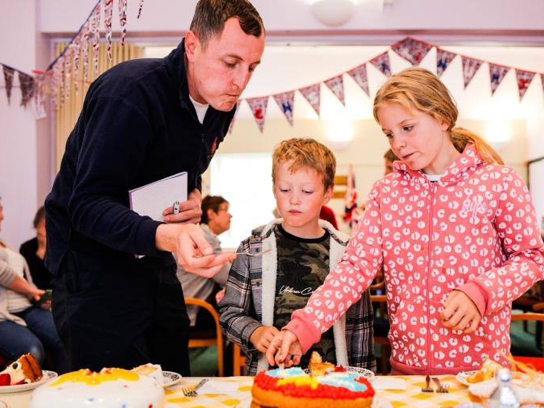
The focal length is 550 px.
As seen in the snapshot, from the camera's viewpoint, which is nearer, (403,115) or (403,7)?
(403,115)

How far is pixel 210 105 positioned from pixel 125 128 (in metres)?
0.35

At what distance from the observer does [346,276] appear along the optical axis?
61.5 inches

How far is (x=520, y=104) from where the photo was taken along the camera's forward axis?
8.74m

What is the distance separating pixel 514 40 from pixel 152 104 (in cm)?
459

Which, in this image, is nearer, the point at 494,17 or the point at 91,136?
the point at 91,136

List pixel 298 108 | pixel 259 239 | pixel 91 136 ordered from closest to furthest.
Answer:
pixel 91 136, pixel 259 239, pixel 298 108

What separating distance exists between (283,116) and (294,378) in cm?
867

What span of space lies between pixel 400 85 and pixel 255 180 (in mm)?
7984

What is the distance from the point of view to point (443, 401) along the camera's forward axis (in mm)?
1165

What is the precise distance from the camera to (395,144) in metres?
1.59

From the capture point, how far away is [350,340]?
183 centimetres

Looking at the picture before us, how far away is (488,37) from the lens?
195 inches

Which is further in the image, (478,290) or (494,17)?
(494,17)

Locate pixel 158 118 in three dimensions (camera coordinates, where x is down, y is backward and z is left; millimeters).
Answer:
(-217, -1398, 288)

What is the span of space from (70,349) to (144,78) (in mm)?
707

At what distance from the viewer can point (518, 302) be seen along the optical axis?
5213 mm

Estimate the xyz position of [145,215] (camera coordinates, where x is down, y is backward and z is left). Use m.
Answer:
(0.03, -1.27, 0.29)

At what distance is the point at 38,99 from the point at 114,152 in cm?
429

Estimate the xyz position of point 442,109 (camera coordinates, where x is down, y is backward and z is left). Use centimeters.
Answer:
(-27, -158, -49)

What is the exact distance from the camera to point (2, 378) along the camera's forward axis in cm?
136

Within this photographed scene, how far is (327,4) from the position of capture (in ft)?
15.5

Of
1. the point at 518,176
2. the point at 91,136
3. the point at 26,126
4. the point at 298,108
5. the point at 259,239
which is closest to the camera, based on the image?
the point at 91,136
